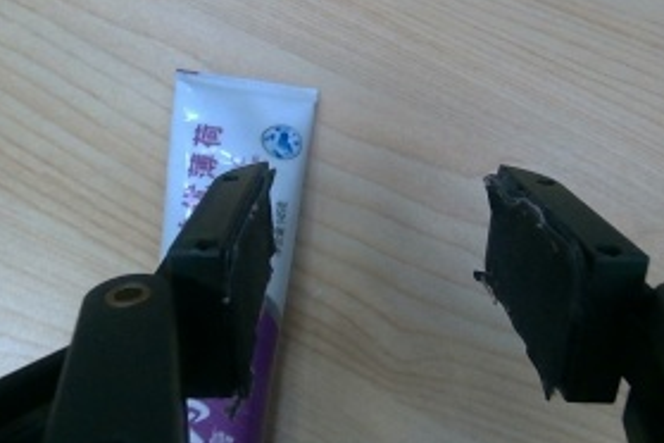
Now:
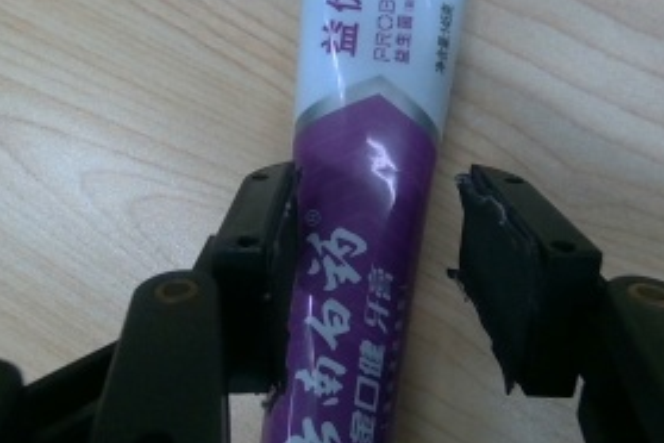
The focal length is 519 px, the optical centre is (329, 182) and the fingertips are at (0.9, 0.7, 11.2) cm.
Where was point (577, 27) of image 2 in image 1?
[394, 212]
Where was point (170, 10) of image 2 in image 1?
[60, 207]
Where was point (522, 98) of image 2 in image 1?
[354, 270]
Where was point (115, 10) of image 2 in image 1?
[11, 208]
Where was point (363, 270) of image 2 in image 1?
[205, 435]
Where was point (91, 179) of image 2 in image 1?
out of view
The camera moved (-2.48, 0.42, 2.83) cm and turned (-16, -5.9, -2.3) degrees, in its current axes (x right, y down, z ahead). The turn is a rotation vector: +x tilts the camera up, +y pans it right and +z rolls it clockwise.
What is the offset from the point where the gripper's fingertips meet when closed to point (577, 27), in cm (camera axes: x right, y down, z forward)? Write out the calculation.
Match in image 1: (394, 212)
Lens distortion: small
Without the rotation = (394, 212) rotated by (16, 5.9, 2.3) degrees = (453, 68)
Parallax in x = 453 - 577 = -124 px
Pixels from centre = 453 - 329 = 124 px
Depth = (focal length * move right - pixels from centre * move ahead) / parallax = (519 * (-2.48) - 124 * 2.83) / (-124) = (-1287.12 - 350.92) / (-124) = -1638.04 / (-124) = 13.2 cm
Right of the camera = (x - centre x) * depth / focal length = (577 - 329) * 13.2 / 519 = 6.3 cm
Down from the camera = (y - centre y) * depth / focal length = (27 - 182) * 13.2 / 519 = -3.9 cm
Offset = (right, down, depth) - fingertips = (6.3, -3.9, 13.2) - (0.9, 0.7, 11.2) = (5.4, -4.6, 2.0) cm
Between the fingers? no
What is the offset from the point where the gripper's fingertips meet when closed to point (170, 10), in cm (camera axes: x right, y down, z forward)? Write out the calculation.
Match in image 1: (60, 207)
Lens distortion: small
Without the rotation = (60, 207) rotated by (16, 5.9, 2.3) degrees = (121, 52)
Parallax in x = 121 - 170 = -49 px
Pixels from centre = 121 - 329 = -208 px
Depth = (focal length * move right - pixels from centre * move ahead) / parallax = (519 * (-2.48) - (-208) * 2.83) / (-49) = (-1287.12 - (-588.64)) / (-49) = -698.48 / (-49) = 14.3 cm
Right of the camera = (x - centre x) * depth / focal length = (170 - 329) * 14.3 / 519 = -4.4 cm
Down from the camera = (y - centre y) * depth / focal length = (10 - 182) * 14.3 / 519 = -4.7 cm
Offset = (right, down, depth) - fingertips = (-4.4, -4.7, 14.3) - (0.9, 0.7, 11.2) = (-5.3, -5.4, 3.1) cm
Between the fingers? no
